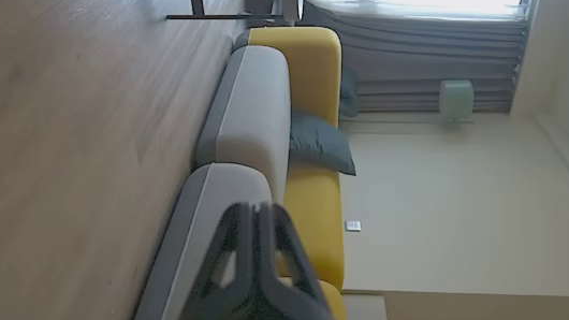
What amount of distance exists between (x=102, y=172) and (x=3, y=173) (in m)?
0.394

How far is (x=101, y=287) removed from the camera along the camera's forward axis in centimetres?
123.2

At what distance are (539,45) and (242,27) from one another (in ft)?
7.188

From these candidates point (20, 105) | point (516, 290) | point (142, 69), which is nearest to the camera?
point (20, 105)

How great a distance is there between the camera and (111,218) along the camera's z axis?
1.281 metres

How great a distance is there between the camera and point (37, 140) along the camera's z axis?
37.21 inches

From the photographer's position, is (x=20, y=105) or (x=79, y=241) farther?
(x=79, y=241)

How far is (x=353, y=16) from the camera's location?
378.5cm

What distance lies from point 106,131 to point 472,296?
2211mm

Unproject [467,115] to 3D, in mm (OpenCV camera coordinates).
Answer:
(1397, -345, 4064)

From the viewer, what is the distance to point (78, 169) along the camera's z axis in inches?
43.85

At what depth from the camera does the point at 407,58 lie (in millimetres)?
3972

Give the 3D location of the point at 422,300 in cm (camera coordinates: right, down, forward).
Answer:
(71.8, 73.5, 278.7)

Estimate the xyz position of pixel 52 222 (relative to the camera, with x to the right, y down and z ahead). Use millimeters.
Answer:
(-451, 121, 1005)

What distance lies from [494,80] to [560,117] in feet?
1.827

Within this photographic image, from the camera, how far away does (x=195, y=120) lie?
6.902 feet

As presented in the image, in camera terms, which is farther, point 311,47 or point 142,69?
point 311,47

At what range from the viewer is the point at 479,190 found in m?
3.464

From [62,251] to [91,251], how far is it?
135 millimetres

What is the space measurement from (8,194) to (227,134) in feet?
4.220

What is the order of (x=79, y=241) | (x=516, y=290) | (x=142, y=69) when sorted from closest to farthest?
(x=79, y=241) → (x=142, y=69) → (x=516, y=290)

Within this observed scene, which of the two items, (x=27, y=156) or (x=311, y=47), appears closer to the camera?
(x=27, y=156)

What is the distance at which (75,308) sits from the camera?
1100 millimetres
